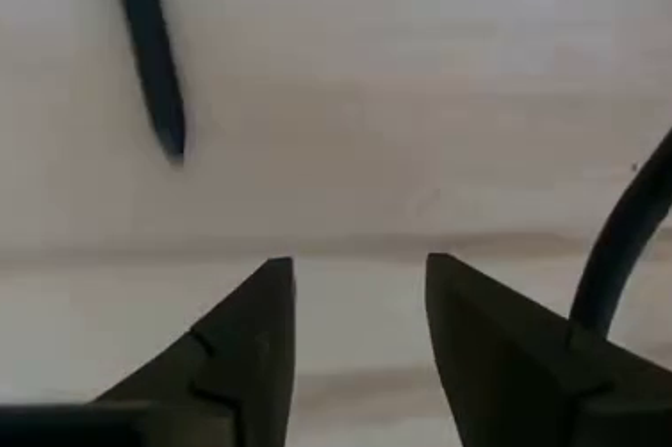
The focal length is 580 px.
The black pen at (139, 6) on the left side of the tool? Answer yes or no. yes
How far does the hand need to go straight ahead to be even with the black pen at (139, 6)? about 6.0 centimeters
